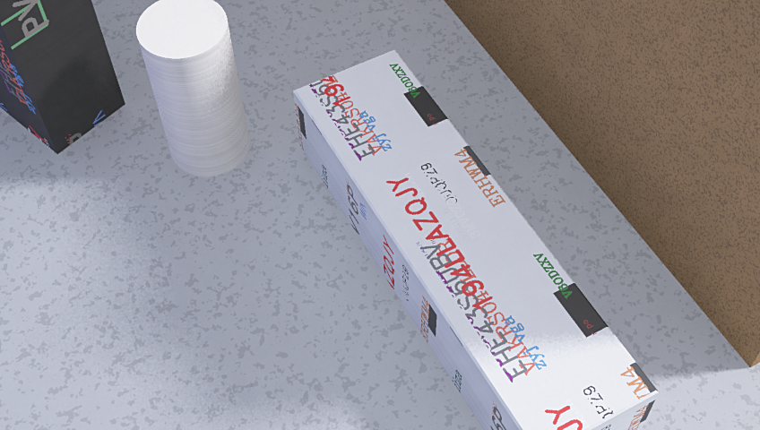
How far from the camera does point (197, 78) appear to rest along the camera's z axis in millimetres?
386

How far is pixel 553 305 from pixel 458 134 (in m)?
0.082

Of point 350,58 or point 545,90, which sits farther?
point 350,58

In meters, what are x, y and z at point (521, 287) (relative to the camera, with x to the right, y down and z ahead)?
(0.049, 0.025, 0.358)

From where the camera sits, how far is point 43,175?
43.6cm

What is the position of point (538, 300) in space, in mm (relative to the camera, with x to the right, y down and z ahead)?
(55, 30, 355)

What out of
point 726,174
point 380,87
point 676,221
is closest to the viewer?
point 726,174

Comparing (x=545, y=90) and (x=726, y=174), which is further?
(x=545, y=90)

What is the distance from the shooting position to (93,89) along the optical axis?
0.436m

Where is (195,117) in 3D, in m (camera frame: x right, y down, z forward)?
(-0.072, -0.038, 0.403)

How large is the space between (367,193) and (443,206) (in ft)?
0.093

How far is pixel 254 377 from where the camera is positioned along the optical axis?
1.244ft

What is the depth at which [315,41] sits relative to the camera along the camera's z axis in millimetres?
479

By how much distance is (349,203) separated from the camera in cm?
40.5

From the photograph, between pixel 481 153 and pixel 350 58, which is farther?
pixel 350 58

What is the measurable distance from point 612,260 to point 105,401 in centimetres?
20.1

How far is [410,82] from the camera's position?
41.4 cm

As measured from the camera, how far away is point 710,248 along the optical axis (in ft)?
1.214

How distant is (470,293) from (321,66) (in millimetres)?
159

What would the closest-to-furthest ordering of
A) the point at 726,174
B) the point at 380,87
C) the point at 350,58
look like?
the point at 726,174, the point at 380,87, the point at 350,58

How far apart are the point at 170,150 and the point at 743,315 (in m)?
0.237

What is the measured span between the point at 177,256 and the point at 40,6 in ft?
0.357

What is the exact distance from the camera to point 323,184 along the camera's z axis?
430 mm
